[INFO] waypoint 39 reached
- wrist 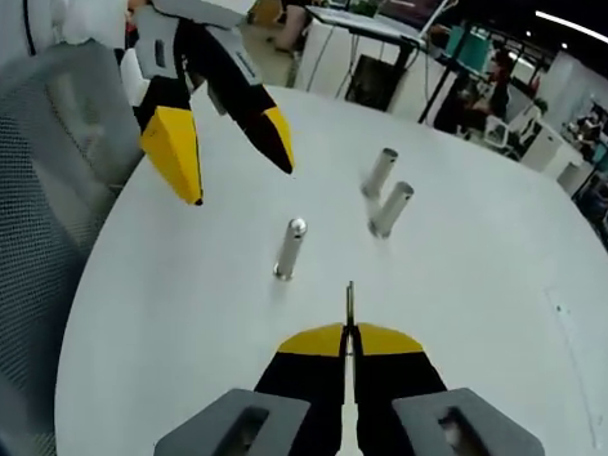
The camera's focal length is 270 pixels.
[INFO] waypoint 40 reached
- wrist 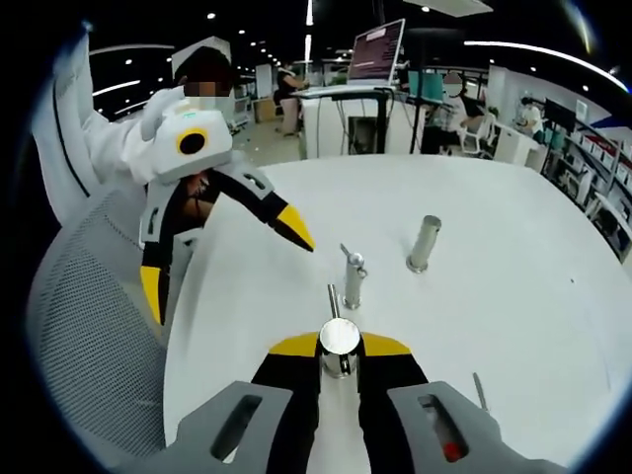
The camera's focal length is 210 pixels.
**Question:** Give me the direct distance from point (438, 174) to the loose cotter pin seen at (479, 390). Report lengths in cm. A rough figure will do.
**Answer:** Point (438, 174) and the loose cotter pin seen at (479, 390) sit about 43 cm from each other.

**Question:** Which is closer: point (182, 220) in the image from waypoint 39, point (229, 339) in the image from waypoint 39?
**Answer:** Between point (182, 220) in the image from waypoint 39 and point (229, 339) in the image from waypoint 39, the lens is nearest to point (229, 339) in the image from waypoint 39.

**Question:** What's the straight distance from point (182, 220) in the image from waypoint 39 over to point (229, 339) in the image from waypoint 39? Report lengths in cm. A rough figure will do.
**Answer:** The distance of point (182, 220) in the image from waypoint 39 from point (229, 339) in the image from waypoint 39 is about 12 cm.

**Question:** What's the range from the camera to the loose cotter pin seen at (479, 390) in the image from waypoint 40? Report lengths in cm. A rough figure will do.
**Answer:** Judging by eye, the loose cotter pin seen at (479, 390) in the image from waypoint 40 is 11 cm from the camera.

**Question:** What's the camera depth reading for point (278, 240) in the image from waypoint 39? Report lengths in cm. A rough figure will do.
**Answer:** Relative to the camera, point (278, 240) in the image from waypoint 39 sits at a depth of 26 cm.

